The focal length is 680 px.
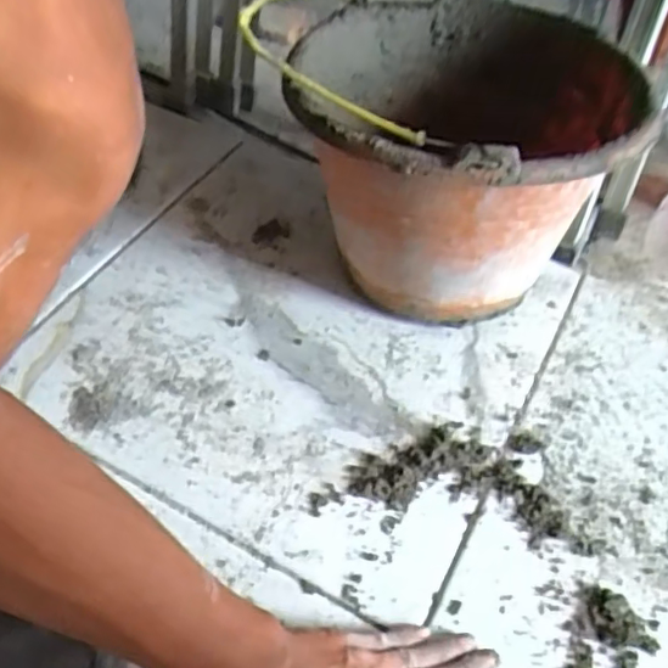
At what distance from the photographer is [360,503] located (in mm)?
511

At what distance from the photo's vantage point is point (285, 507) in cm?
50.6

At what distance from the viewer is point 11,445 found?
0.798ft

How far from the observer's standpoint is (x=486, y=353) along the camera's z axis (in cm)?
60.2

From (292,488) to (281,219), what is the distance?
28.6cm

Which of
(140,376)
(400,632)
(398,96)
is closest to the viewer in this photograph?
(400,632)

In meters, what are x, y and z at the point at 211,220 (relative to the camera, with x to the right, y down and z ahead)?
(-0.124, -0.114, 0.688)

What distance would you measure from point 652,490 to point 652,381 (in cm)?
10.6

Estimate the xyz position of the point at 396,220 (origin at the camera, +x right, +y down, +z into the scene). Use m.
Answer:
(0.047, -0.085, 0.512)

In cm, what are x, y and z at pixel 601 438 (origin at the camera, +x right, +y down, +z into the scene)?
(21.5, 8.4, 55.2)

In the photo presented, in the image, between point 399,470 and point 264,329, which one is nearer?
point 399,470

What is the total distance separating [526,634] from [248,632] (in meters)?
0.212

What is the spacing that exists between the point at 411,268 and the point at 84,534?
0.354 metres

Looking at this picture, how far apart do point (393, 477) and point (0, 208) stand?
1.153ft

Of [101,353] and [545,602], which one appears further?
[101,353]

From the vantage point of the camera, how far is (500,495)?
517 millimetres

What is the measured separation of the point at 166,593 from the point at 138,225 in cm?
45.1

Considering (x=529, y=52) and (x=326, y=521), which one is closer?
(x=326, y=521)

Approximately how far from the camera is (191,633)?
0.308m

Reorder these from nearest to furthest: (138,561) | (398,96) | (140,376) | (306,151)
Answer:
(138,561) < (140,376) < (398,96) < (306,151)

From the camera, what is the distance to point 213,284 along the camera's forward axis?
64.1cm

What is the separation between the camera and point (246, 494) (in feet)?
1.683

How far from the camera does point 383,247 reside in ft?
1.797
